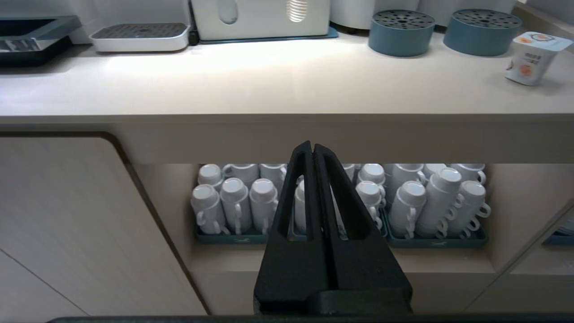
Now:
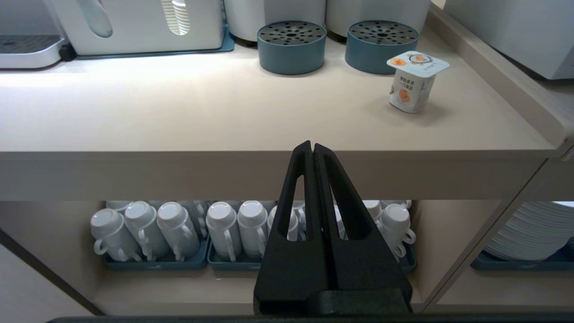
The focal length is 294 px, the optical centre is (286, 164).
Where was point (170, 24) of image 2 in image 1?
[287, 12]
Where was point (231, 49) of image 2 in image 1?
[336, 36]
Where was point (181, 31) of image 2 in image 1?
[294, 19]
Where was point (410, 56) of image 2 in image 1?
[532, 36]
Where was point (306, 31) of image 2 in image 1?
[414, 18]
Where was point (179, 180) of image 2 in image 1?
[332, 142]
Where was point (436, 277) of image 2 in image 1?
[515, 246]
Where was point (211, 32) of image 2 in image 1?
[321, 21]
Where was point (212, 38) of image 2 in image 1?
[321, 26]
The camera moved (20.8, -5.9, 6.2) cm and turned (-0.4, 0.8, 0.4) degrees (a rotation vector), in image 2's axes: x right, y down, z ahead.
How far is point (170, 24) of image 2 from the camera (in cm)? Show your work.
In image 1: (287, 12)
Lens distortion: small
Without the rotation = (287, 12) rotated by (0.4, -0.8, -0.4) degrees = (282, 9)
Parallax in x = 282 - 170 = 112 px
Pixels from centre = 282 - 286 = -4 px
Depth = (focal length * move right - pixels from centre * move ahead) / parallax = (294 * 20.8 - (-4) * 6.2) / 112 = (6115.2 - (-24.8)) / 112 = 6140 / 112 = 54.8 cm
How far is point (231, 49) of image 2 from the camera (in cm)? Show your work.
In image 1: (336, 36)
Lens distortion: small
Without the rotation = (336, 36) rotated by (0.4, -0.8, -0.4) degrees = (331, 34)
Parallax in x = 331 - 231 = 100 px
Pixels from centre = 331 - 286 = 45 px
Depth = (focal length * move right - pixels from centre * move ahead) / parallax = (294 * 20.8 - 45 * 6.2) / 100 = (6115.2 - 279) / 100 = 5836.2 / 100 = 58.4 cm
